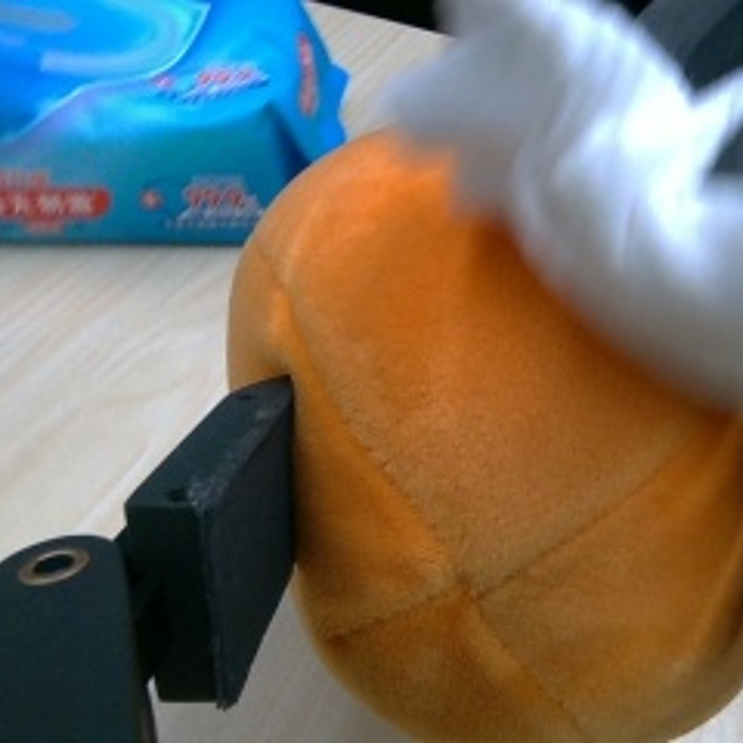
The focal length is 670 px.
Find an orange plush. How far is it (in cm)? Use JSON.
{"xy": [543, 586], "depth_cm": 7.6}
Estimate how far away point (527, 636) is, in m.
0.08
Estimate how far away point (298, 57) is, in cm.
26.7
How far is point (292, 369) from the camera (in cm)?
8.4
